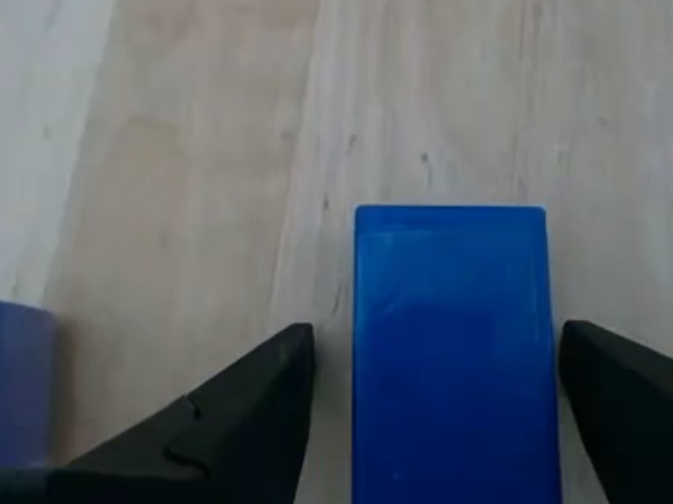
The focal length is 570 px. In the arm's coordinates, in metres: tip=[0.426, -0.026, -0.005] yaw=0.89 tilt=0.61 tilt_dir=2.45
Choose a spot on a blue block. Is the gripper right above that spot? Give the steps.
Blue block: at (451, 366)
Where the gripper would land: (436, 341)
Offset right in the picture ~ 0.000 m
Offset up in the picture ~ -0.006 m
Picture right, in the arm's axes = (cos(yaw), sin(yaw)) = (cos(0.89), sin(0.89)) = (0.629, 0.777)
Picture up, in the arm's axes = (-sin(yaw), cos(yaw)) = (-0.777, 0.629)
Move = offset right * picture right + offset up * picture up = 0.000 * (0.629, 0.777) + (-0.006) * (-0.777, 0.629) = (0.005, -0.004) m
New position = tip + move = (0.426, -0.026) + (0.005, -0.004) = (0.431, -0.030) m
Length of the move = sqrt(0.005**2 + (-0.004)**2) = 0.006 m
Lined up (within 0.02 m)? 0.006 < 0.02, so yes
